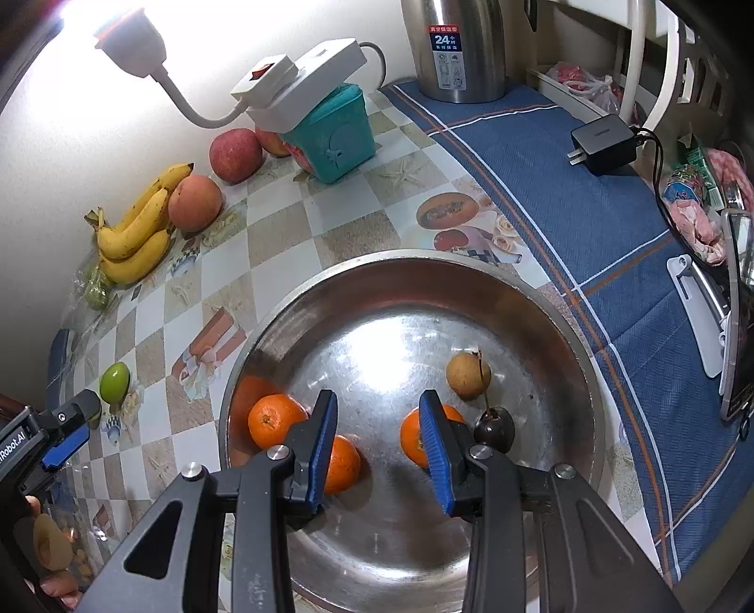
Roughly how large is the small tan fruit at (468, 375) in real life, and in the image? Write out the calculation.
Physical span: about 2.6 cm
Edges: (451, 358), (484, 391)
Apparent span = sqrt((484 - 451)^2 + (391 - 358)^2) = 47 px
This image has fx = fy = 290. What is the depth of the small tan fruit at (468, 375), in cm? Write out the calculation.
Distance from the camera = focal length * physical span / apparent span = 290 * 2.6 / 47 = 16.0 cm
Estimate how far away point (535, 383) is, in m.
0.15
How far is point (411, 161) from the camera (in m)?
0.25
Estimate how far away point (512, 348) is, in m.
0.17
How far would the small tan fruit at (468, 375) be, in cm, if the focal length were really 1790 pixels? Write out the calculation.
Distance from the camera = focal length * physical span / apparent span = 1790 * 2.6 / 47 = 99.0 cm
